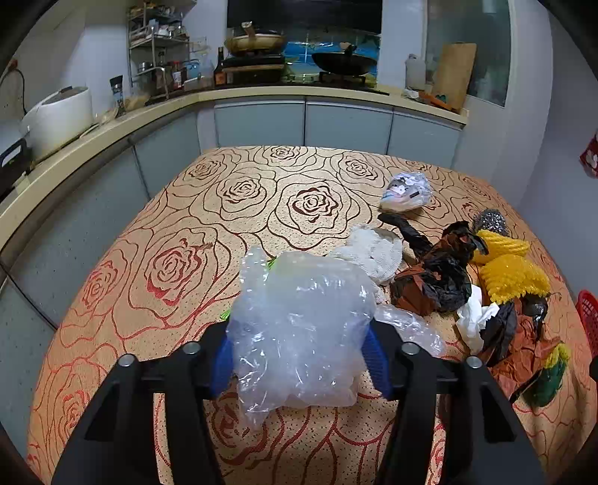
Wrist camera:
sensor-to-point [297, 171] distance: 34 centimetres
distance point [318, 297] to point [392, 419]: 10 centimetres
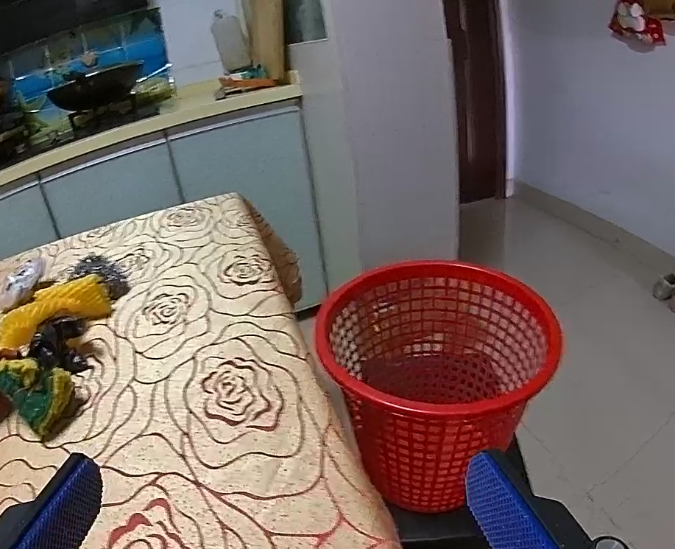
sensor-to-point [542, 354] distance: 34 centimetres
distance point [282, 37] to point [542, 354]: 112 centimetres
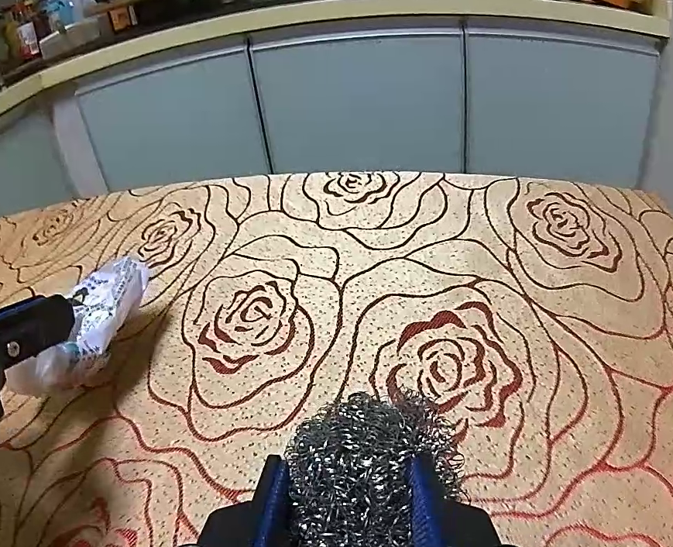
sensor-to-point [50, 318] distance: 16 centimetres
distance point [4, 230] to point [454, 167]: 74 centimetres
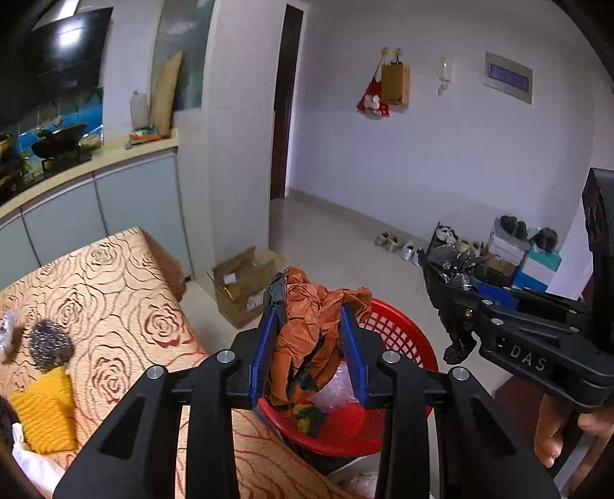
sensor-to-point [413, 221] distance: 178 centimetres
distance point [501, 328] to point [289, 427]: 17 centimetres
